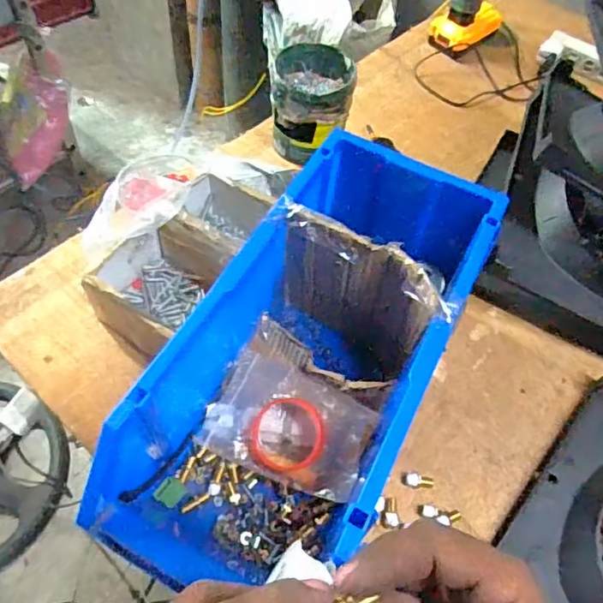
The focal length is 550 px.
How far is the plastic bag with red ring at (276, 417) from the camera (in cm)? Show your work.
Endpoints: (207, 407), (359, 470)
Real span: about 16.2 cm
Apparent span = sqrt((359 - 207)^2 + (470 - 407)^2) = 165 px
Distance from the camera = focal length * real span / apparent span = 550 * 16.2 / 165 = 54.0 cm
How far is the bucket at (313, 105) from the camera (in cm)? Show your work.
Endpoints: (301, 43), (301, 165)
Real span: about 17.5 cm
Apparent span = 165 - 43 = 122 px
Distance from the camera = focal length * real span / apparent span = 550 * 17.5 / 122 = 78.9 cm
